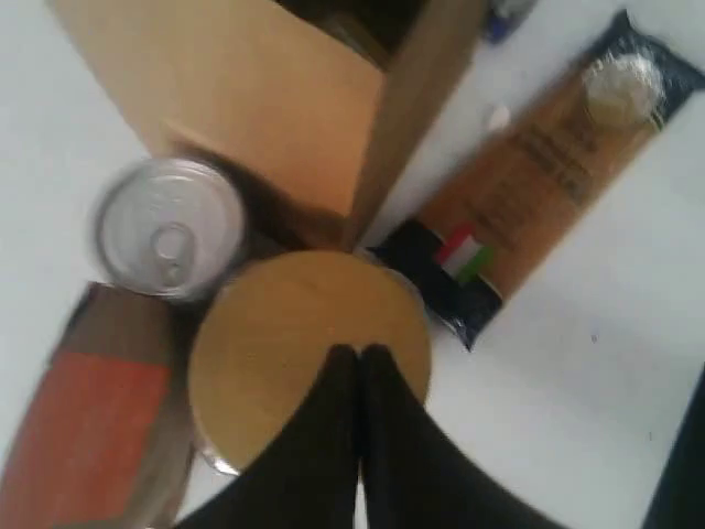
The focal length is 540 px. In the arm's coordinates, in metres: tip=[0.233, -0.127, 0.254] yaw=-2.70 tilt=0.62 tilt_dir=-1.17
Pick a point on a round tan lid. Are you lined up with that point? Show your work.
Round tan lid: pixel (268, 333)
Spot straight below the gripper: (340, 385)
Error right in the image ≈ -0.031 m
Error up in the image ≈ 0.019 m
Image right, in the arm's axes = (cos(yaw), sin(yaw)) = (cos(-2.70), sin(-2.70)) = (-0.904, -0.427)
Image up, in the arm's axes = (-sin(yaw), cos(yaw)) = (0.427, -0.904)
Move = error right × image right + error up × image up = -0.031 × (-0.904, -0.427) + 0.019 × (0.427, -0.904) = (0.036, -0.004) m
Target = tip + move = (0.233, -0.127) + (0.036, -0.004) = (0.269, -0.131) m
Distance to move = √(0.036² + (-0.004)²) = 0.036 m
Lined up (within 0.02 m)? 0.036 ≥ 0.02, so no
